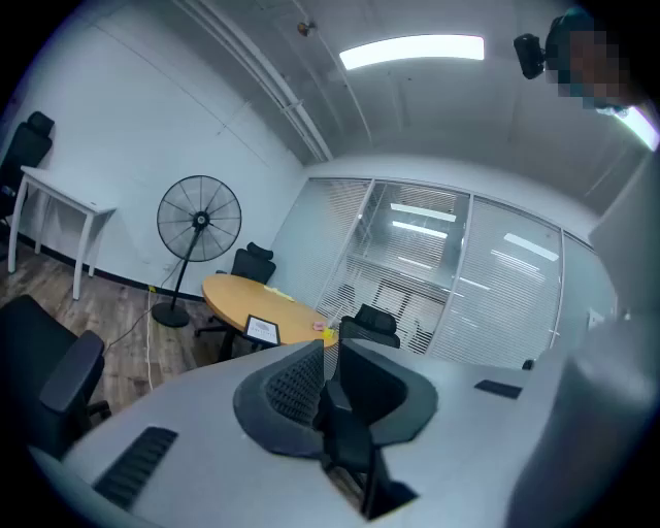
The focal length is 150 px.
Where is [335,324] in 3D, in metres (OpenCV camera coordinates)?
(0.024, 0.378, 0.921)

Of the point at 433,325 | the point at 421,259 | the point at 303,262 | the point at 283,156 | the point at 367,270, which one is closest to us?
the point at 433,325

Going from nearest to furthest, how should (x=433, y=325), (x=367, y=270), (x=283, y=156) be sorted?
1. (x=433, y=325)
2. (x=367, y=270)
3. (x=283, y=156)

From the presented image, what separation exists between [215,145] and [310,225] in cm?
155.3

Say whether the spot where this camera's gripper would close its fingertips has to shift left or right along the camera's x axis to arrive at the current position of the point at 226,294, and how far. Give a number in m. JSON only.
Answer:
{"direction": "left", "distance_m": 0.597}

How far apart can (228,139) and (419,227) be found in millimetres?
2399

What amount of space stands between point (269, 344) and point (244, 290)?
617 mm

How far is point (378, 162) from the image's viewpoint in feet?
5.734

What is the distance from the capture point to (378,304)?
131.0cm

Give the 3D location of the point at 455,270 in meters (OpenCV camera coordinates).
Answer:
(1.022, 0.063, 1.092)

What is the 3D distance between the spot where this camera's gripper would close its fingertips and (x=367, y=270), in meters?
1.387

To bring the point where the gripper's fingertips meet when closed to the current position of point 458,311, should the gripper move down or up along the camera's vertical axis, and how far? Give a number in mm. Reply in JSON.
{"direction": "down", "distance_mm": 326}

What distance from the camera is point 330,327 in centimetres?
92.0

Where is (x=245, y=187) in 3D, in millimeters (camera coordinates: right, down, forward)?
(-1128, -1001, 1778)

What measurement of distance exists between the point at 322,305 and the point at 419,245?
1.095m

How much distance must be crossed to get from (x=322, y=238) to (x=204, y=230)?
122.6 cm

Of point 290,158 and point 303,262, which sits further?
point 290,158

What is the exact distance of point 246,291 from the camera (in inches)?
39.36

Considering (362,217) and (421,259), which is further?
(362,217)

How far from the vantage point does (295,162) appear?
7.433 feet

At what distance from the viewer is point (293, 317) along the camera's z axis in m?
0.986

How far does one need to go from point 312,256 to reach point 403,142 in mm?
1950

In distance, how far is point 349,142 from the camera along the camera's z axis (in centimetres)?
214.3

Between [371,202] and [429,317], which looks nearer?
[429,317]

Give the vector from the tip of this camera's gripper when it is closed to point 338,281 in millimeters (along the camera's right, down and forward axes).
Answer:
(62, 127, 1444)

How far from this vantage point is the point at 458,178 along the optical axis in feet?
4.060

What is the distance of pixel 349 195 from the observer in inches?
71.62
